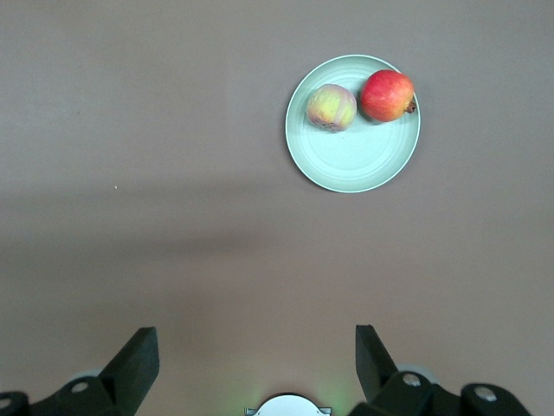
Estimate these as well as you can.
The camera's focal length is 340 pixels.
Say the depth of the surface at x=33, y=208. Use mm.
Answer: 616 mm
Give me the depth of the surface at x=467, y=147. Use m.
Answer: 0.580 m
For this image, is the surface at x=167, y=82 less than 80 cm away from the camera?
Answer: Yep
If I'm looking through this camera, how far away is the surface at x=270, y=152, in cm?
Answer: 58.8 cm
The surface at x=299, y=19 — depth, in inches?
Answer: 21.3 in
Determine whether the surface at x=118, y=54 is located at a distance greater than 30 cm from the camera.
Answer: Yep
